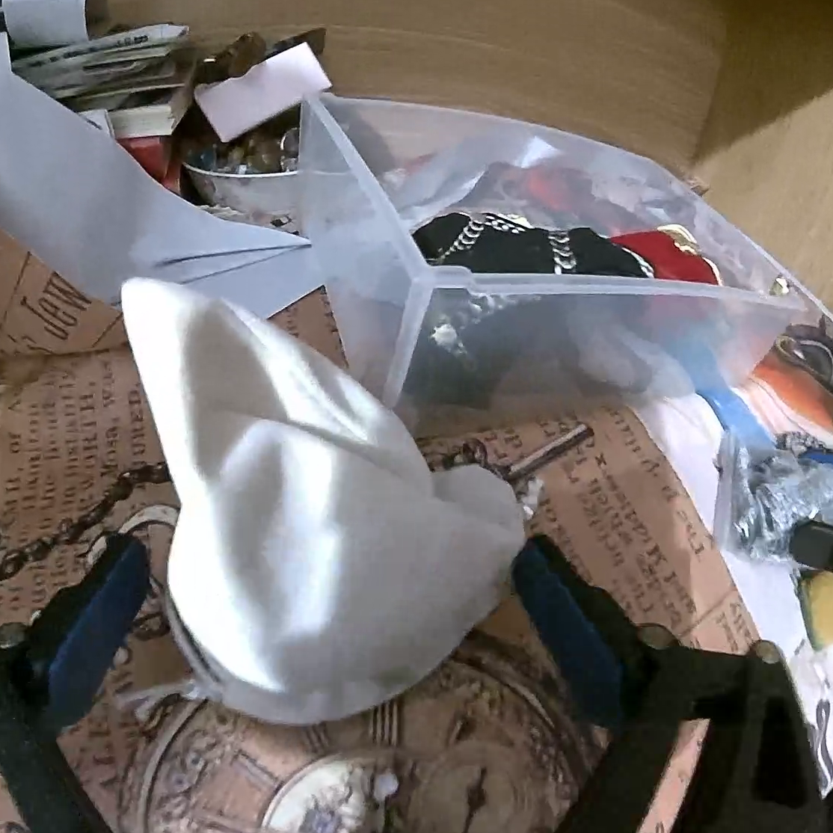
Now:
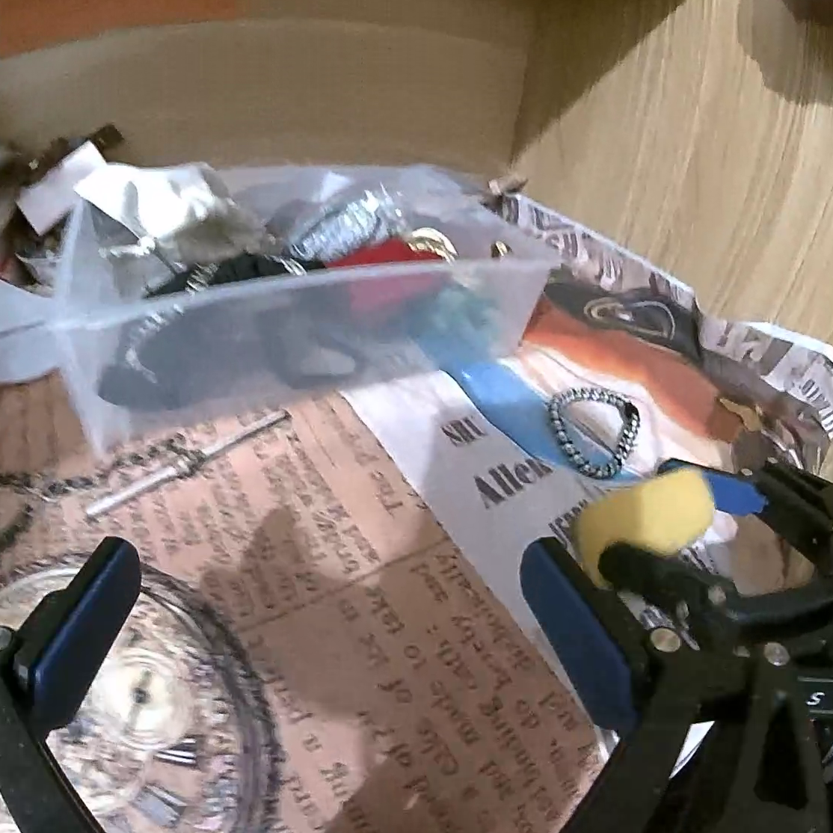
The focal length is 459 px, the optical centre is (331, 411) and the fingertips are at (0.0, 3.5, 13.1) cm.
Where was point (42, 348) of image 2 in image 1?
[233, 288]
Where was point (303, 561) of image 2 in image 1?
[634, 613]
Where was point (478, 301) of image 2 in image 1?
[736, 330]
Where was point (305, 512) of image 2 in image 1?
[627, 554]
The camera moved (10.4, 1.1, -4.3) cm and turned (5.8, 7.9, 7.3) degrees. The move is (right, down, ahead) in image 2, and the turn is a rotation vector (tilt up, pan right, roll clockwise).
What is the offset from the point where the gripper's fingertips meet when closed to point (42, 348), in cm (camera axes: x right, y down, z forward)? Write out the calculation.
Same point in image 1: (233, 288)
Lens distortion: too large to triangulate
Depth: about 24.4 cm
Right of the camera: about -18.1 cm
Down from the camera: about -4.0 cm
From the fingertips = (right, down, depth) - fingertips = (-18.1, -4.0, 24.4) - (0.0, 3.5, 13.1) = (-18.1, -7.5, 11.3) cm
Between the fingers? no
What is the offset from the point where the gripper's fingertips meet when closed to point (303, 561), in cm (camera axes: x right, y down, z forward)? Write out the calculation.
Same point in image 1: (634, 613)
Lens distortion: too large to triangulate
Depth: about 16.7 cm
Right of the camera: about -1.0 cm
Down from the camera: about 5.7 cm
From the fingertips = (right, down, depth) - fingertips = (-1.0, 5.7, 16.7) - (0.0, 3.5, 13.1) = (-1.0, 2.2, 3.6) cm
Between the fingers? no
